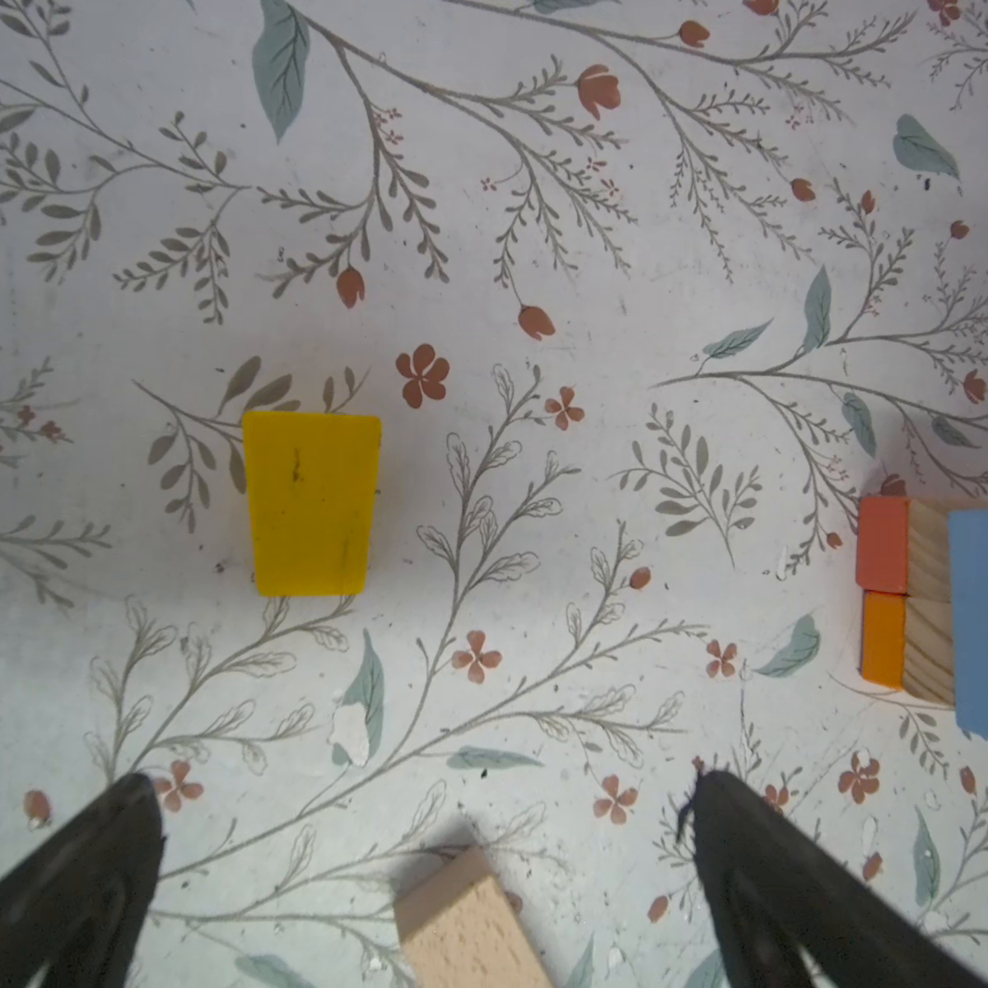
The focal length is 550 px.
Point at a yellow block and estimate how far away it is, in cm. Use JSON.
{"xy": [312, 458], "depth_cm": 12.3}
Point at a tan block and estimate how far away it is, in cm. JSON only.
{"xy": [460, 934], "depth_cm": 14.8}
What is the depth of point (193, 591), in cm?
15.0
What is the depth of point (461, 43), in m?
0.17
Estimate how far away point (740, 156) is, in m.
0.19
